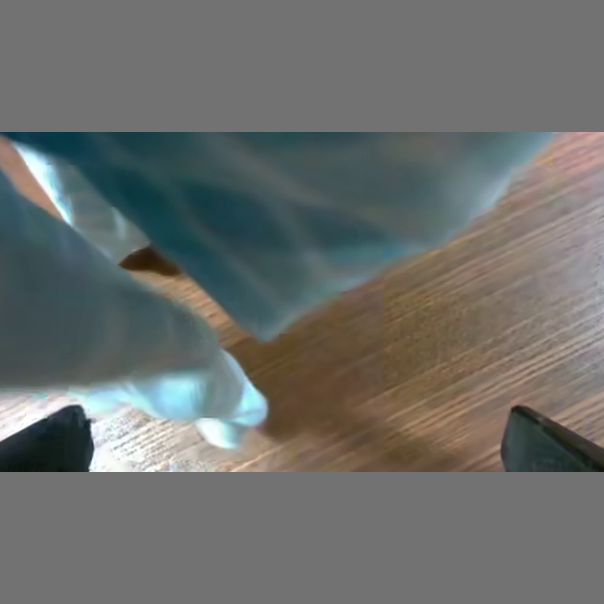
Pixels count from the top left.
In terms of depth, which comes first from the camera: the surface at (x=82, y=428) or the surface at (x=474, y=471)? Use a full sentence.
Checking the surface at (x=82, y=428) against the surface at (x=474, y=471), the one with less depth is the surface at (x=82, y=428).
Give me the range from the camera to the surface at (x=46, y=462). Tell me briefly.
The surface at (x=46, y=462) sits 8.0 centimeters from the camera.
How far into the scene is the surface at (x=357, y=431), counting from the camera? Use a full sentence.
Seen from the camera, the surface at (x=357, y=431) lies at a depth of 16.5 centimeters.
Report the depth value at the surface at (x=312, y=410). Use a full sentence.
The estimated depth of the surface at (x=312, y=410) from the camera is 17.0 centimeters.
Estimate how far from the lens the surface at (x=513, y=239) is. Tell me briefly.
The surface at (x=513, y=239) is at a depth of 17.8 centimeters.
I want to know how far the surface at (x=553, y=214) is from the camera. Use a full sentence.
From where the picture was taken, the surface at (x=553, y=214) is about 17.9 centimeters away.
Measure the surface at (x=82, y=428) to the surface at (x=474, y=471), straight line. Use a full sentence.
The actual distance between the surface at (x=82, y=428) and the surface at (x=474, y=471) is close to 12.9 centimeters.
